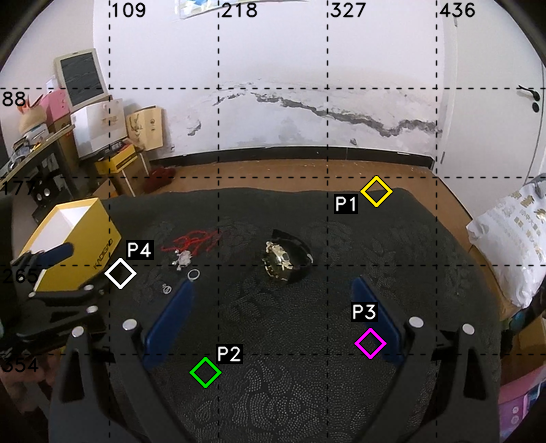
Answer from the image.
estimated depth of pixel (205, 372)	7.2 inches.
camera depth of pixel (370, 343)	7.7 inches.
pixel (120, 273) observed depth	11.5 inches.
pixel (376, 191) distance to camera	16.6 inches.
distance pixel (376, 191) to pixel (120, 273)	21.3 inches.
